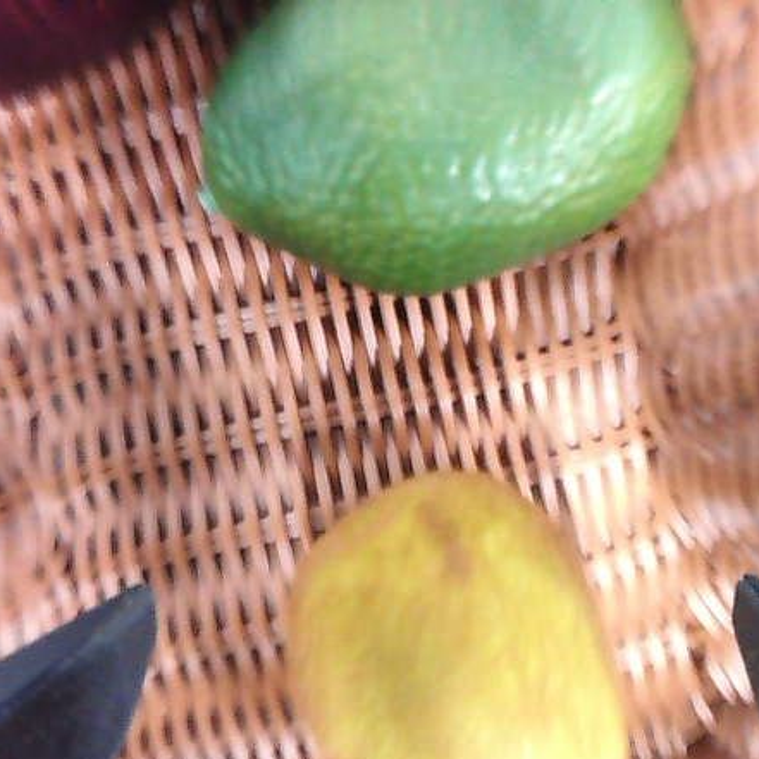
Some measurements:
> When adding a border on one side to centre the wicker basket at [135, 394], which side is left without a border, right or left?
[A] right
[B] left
A
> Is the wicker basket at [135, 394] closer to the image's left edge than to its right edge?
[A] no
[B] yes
B
